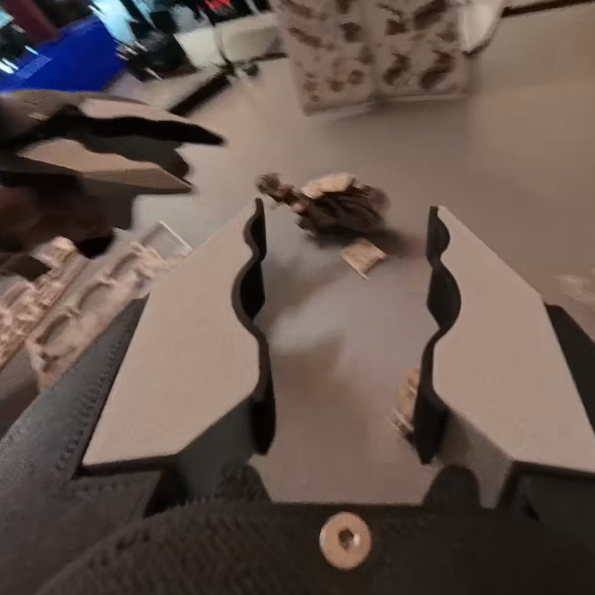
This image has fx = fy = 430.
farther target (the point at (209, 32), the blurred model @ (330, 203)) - the point at (209, 32)
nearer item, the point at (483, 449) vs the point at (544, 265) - the point at (483, 449)
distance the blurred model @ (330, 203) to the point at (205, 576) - 265 mm
